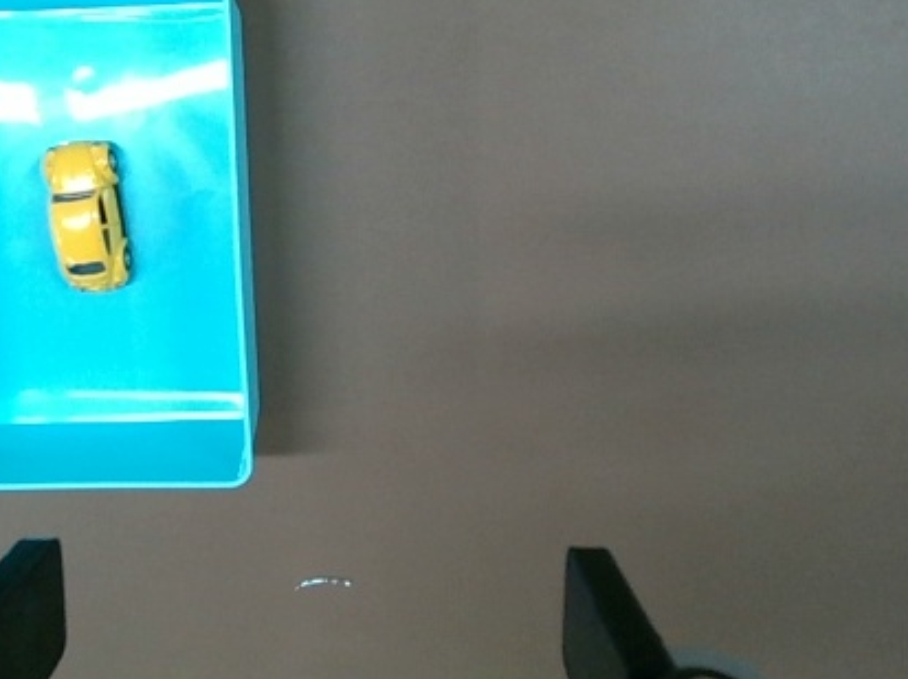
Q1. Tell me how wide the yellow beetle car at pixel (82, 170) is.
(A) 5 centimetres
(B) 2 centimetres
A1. A

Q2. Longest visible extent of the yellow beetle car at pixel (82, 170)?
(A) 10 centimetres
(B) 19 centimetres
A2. A

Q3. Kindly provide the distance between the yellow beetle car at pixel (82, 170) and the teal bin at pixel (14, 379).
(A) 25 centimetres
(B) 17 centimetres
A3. B

